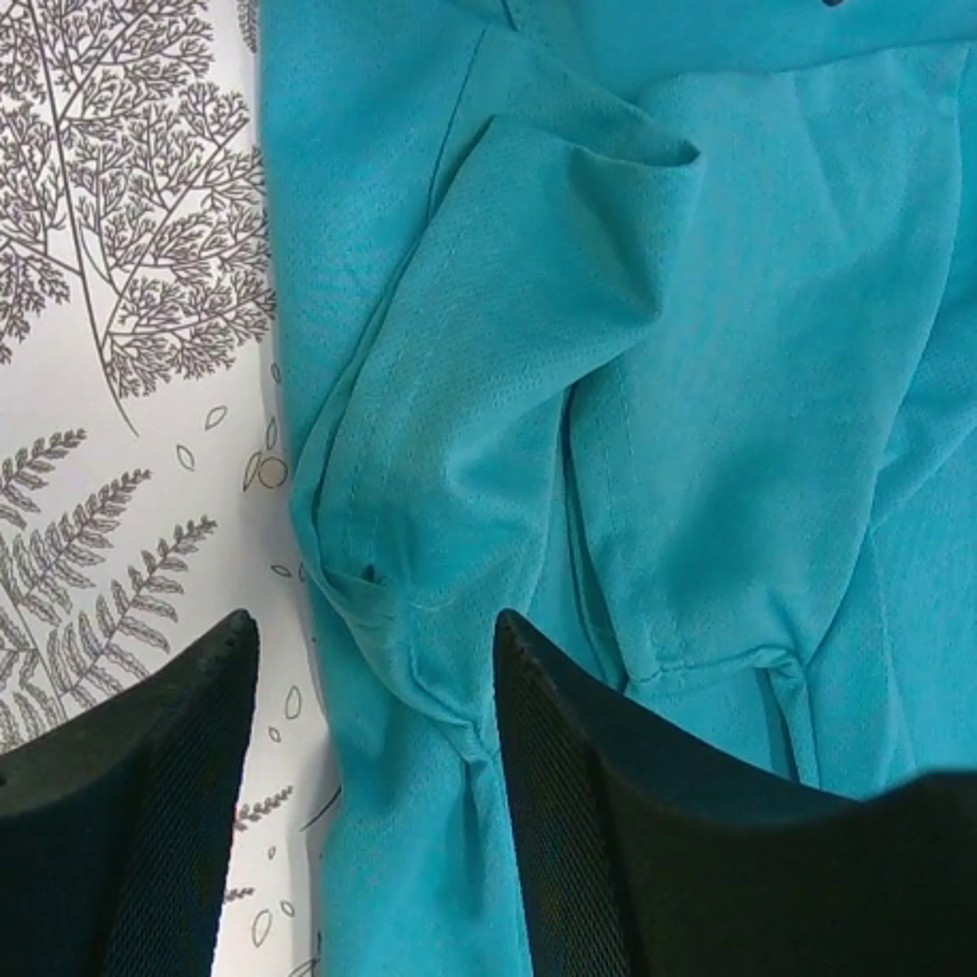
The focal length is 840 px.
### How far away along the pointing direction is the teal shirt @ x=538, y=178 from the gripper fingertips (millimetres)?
105 millimetres.

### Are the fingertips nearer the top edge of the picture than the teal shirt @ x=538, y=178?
No.

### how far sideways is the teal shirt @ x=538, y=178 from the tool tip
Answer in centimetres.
Right 3.8 centimetres.

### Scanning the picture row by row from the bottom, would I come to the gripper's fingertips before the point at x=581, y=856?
No.

